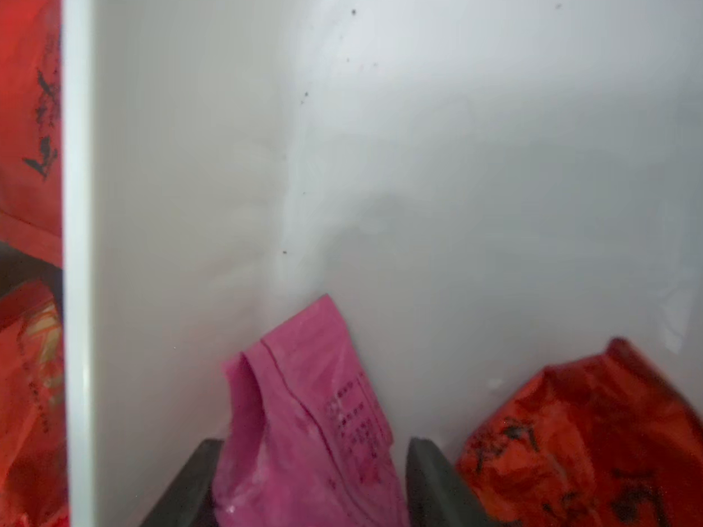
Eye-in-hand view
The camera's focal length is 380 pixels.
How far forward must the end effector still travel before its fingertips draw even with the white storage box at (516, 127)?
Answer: 3.6 cm
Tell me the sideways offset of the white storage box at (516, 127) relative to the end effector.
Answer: Right 5.0 cm
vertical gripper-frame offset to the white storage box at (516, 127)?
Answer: Up 6.9 cm
